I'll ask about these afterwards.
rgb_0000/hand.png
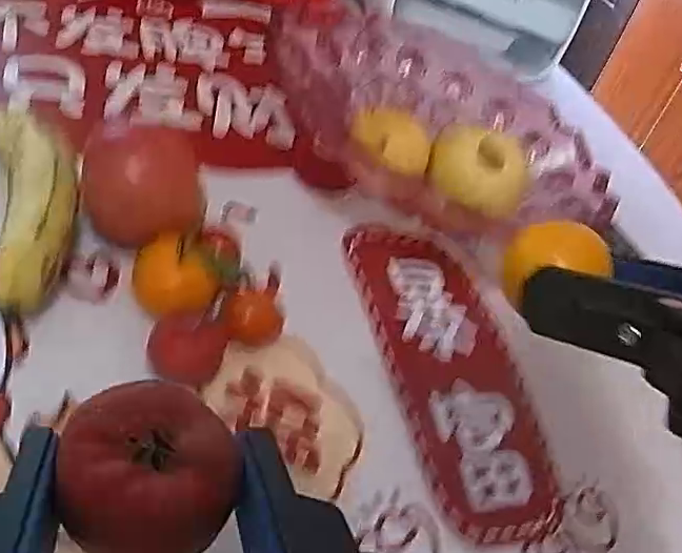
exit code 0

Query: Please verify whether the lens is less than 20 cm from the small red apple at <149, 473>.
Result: yep
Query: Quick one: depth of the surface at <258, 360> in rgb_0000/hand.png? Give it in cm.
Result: 31
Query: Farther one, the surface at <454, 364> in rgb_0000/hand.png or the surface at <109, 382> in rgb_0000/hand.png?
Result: surface at <454, 364> in rgb_0000/hand.png
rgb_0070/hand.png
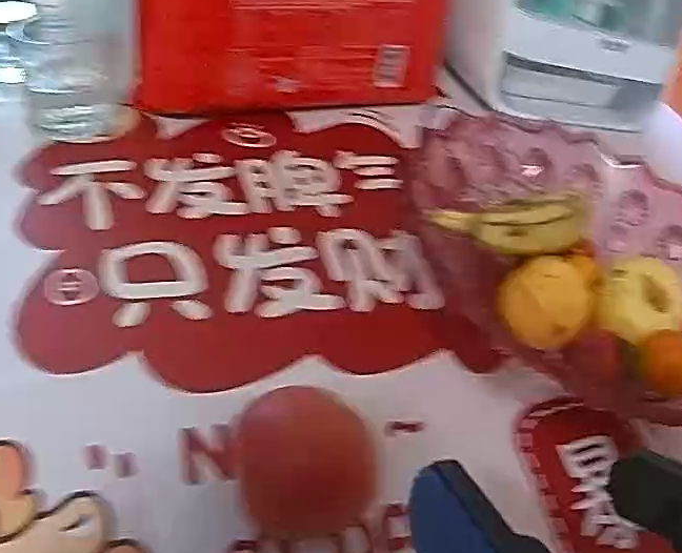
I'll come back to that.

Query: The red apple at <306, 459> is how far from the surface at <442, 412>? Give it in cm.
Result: 12
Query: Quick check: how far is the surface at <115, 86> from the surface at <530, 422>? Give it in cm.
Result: 40
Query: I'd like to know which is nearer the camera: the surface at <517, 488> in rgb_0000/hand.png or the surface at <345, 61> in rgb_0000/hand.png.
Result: surface at <517, 488> in rgb_0000/hand.png
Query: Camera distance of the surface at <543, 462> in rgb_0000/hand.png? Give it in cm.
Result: 34
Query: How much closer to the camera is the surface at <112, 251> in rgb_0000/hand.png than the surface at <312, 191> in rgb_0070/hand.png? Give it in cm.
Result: 16
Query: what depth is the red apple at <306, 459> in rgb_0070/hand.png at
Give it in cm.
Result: 24
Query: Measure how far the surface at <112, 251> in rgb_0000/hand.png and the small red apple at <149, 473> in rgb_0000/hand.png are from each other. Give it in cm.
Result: 24
